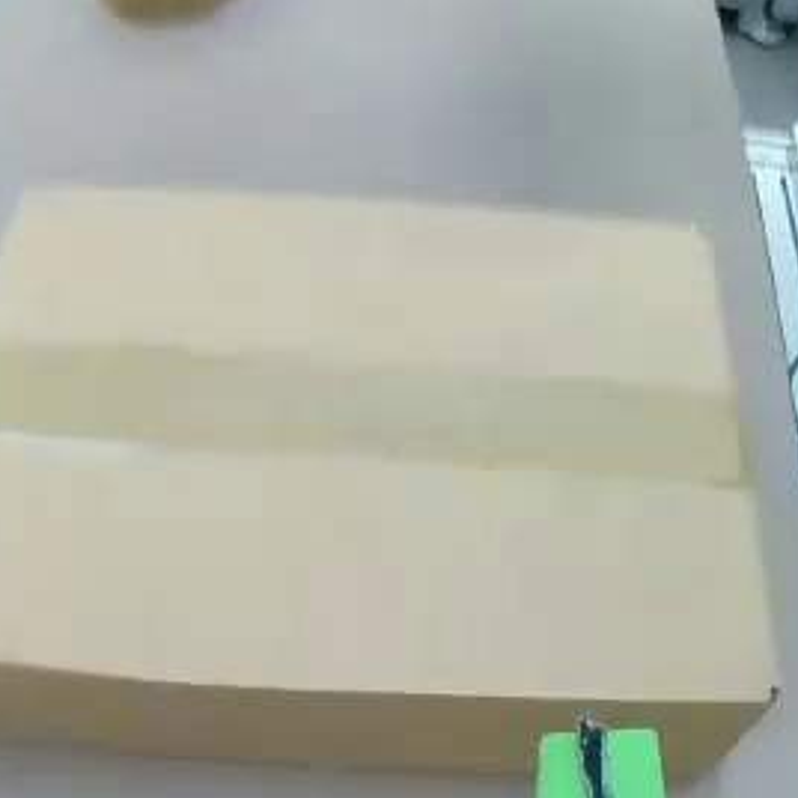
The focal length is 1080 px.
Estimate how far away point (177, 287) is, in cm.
47.4
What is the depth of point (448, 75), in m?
0.728
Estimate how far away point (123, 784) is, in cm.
45.5
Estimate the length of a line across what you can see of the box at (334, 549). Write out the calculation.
Physical size ≈ 26.5 cm
Opposite edges: (322, 764), (354, 199)
Size in pixels = √((354 - 322)² + (764 - 199)²) = 566 px
